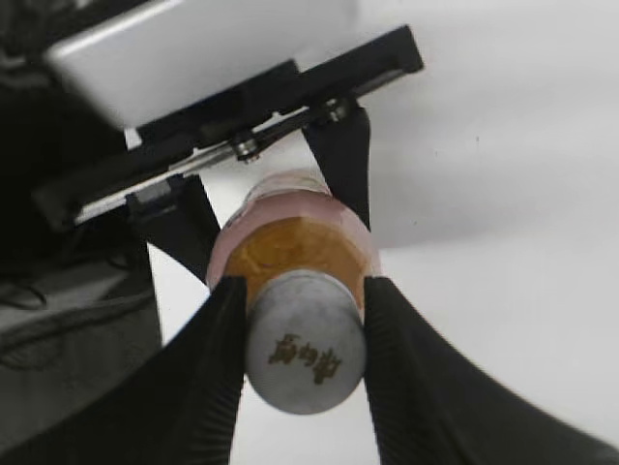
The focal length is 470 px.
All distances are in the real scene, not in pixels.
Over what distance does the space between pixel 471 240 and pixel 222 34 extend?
0.26 meters

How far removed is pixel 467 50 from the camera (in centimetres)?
29.9

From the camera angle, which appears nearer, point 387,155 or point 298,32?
point 298,32

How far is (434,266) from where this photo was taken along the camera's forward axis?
0.32 m

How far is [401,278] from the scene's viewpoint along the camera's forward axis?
0.32 m

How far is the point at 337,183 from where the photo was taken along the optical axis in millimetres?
181

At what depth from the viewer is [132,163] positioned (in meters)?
0.16

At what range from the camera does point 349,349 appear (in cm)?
10.4

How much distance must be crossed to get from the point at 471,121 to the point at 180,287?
8.70 inches

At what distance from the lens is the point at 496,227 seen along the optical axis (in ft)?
1.06

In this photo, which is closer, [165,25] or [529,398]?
[165,25]

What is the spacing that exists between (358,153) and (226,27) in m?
0.09

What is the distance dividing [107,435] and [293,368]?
0.158ft

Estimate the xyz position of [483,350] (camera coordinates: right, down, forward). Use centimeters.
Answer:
(12.1, 9.6, 33.8)

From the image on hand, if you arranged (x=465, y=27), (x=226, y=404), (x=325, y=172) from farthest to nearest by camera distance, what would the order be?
1. (x=465, y=27)
2. (x=325, y=172)
3. (x=226, y=404)

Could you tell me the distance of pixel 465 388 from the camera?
0.07 metres

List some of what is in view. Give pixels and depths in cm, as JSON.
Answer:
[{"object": "cap", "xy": [305, 339], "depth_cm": 10.3}]

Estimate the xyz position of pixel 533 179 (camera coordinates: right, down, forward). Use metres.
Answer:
(0.147, -0.023, 0.316)
